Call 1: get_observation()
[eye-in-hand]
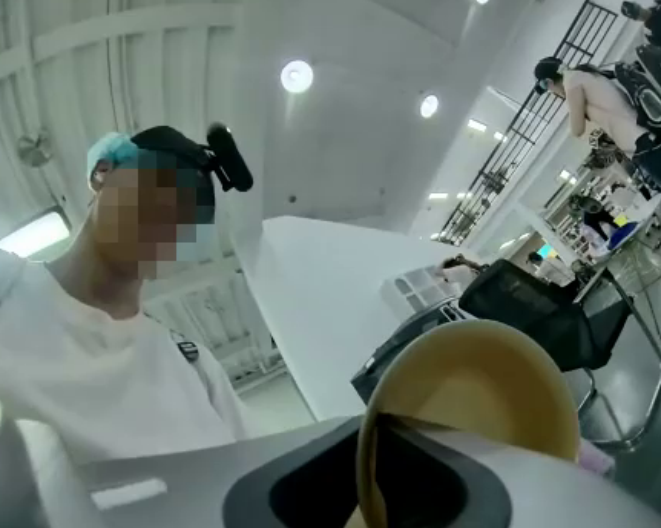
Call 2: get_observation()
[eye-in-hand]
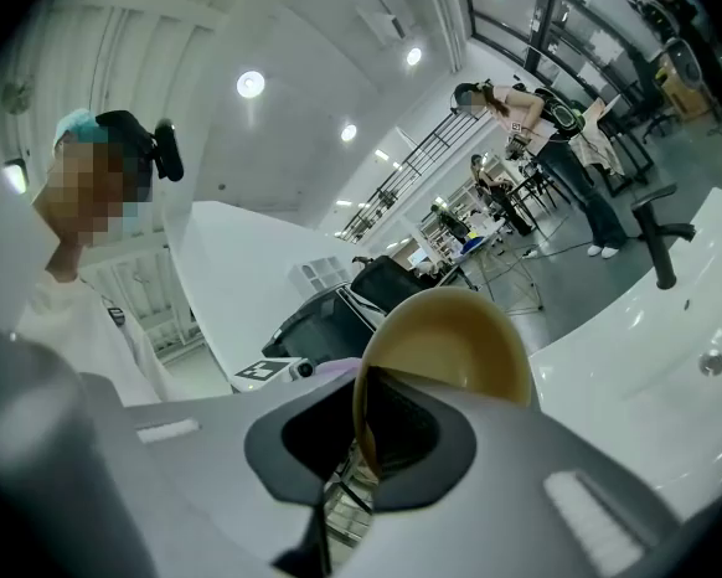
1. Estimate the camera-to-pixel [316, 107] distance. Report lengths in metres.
3.7
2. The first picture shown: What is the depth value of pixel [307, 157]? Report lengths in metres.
5.2
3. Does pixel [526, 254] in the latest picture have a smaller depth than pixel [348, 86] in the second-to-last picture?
yes
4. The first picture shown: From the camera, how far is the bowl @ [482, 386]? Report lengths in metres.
0.1
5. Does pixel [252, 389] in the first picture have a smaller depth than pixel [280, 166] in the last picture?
yes
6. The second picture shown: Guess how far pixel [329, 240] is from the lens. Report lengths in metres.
4.1
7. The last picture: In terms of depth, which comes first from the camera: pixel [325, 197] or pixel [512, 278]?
pixel [512, 278]
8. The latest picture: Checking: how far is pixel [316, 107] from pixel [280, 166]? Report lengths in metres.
2.0
